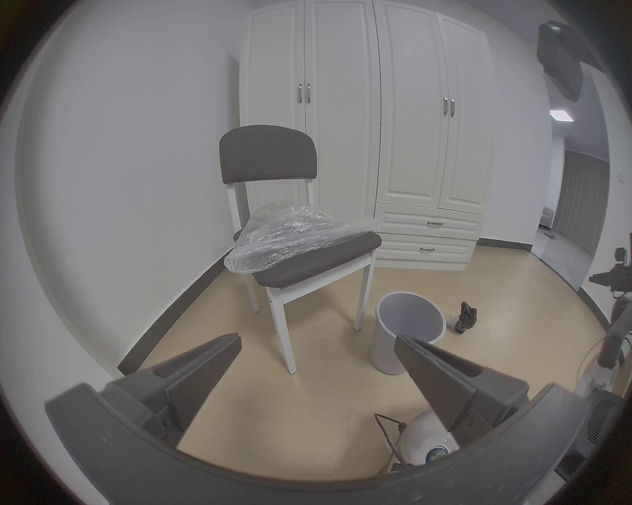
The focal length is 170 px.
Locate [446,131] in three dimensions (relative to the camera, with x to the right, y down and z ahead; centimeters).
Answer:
(72.3, -67.8, 66.5)

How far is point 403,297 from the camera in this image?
1.853ft

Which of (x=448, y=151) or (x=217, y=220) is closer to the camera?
(x=448, y=151)

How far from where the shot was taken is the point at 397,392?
0.444 meters

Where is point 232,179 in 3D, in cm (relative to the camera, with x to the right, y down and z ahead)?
(-28.3, -25.1, 51.5)

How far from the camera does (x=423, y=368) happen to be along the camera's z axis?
6.0cm

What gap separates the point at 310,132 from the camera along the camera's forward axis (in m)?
0.801

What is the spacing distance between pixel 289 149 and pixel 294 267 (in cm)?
49.7

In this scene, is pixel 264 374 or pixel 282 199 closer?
pixel 264 374

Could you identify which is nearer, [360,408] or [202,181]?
[360,408]

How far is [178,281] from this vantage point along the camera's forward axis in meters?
0.740

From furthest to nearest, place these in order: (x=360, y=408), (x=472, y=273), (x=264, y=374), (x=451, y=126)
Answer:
(x=472, y=273) > (x=451, y=126) > (x=264, y=374) > (x=360, y=408)

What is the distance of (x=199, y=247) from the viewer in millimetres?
895

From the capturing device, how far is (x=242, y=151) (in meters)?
0.497

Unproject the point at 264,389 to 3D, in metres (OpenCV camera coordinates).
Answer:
(-0.177, 0.467, 0.475)

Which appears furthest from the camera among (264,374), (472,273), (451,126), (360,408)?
(472,273)

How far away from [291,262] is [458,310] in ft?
3.124

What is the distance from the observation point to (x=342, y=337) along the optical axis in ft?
2.199

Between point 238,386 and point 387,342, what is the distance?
0.524m

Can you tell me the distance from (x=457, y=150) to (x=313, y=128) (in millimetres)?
829

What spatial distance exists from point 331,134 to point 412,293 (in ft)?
2.810

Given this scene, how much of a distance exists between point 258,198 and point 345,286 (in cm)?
76.1

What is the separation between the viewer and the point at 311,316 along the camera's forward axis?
781 mm
